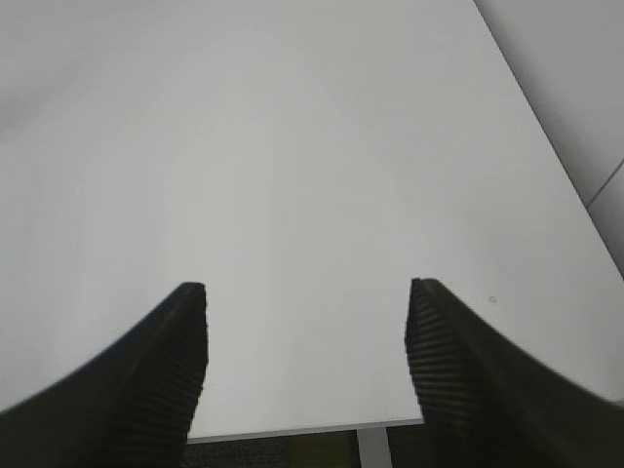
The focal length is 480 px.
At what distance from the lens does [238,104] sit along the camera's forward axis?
0.573 m

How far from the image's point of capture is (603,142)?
49.3 centimetres

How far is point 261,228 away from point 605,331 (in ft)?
1.037

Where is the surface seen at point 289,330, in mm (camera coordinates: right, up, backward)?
(-21, -94, -398)

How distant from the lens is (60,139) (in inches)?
20.41

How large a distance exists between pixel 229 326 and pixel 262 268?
0.062m

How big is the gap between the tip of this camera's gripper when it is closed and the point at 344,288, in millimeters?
309

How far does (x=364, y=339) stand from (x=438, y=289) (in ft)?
0.985

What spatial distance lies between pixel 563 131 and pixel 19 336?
0.579 meters

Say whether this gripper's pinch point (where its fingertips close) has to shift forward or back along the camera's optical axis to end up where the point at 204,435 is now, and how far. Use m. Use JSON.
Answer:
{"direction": "forward", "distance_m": 0.223}

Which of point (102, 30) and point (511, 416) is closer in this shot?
point (511, 416)

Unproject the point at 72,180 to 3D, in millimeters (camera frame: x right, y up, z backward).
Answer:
(-243, 36, -484)

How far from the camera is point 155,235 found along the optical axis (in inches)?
17.62

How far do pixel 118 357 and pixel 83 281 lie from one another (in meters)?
0.369

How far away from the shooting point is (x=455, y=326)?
0.303 ft

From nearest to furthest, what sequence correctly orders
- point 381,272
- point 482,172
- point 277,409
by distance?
point 277,409, point 381,272, point 482,172

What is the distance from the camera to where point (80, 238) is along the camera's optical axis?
44.0cm

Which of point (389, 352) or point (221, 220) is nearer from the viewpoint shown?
point (389, 352)

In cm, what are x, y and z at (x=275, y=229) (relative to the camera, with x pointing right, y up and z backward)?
(-3.8, -1.3, -46.2)

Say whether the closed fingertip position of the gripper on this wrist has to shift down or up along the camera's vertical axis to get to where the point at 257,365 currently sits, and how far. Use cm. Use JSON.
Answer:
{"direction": "down", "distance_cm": 9.2}

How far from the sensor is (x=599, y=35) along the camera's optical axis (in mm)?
480

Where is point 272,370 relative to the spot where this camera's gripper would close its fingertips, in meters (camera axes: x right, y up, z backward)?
(-0.032, -0.095, -0.256)

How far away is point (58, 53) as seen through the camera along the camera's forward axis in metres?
0.615

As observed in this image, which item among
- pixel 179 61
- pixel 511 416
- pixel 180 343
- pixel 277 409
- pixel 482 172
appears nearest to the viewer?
pixel 511 416

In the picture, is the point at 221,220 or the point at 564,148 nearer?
the point at 221,220

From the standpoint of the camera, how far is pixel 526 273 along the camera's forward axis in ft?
1.457

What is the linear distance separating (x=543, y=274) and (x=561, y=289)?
19 millimetres
